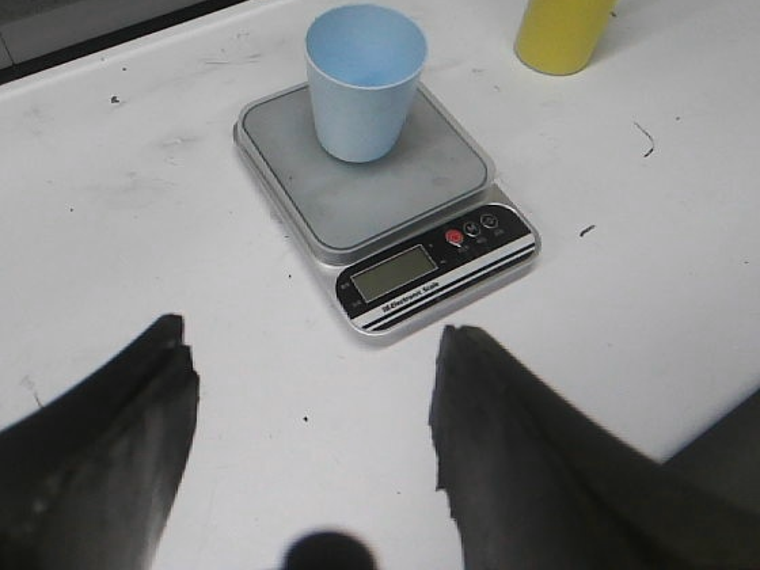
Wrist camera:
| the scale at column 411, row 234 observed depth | 44.0 centimeters. |
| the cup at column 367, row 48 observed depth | 43.6 centimeters. |
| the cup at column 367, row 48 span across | 6.5 centimeters. |
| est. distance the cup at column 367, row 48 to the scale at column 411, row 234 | 12.5 centimeters. |
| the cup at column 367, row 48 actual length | 9.9 centimeters. |
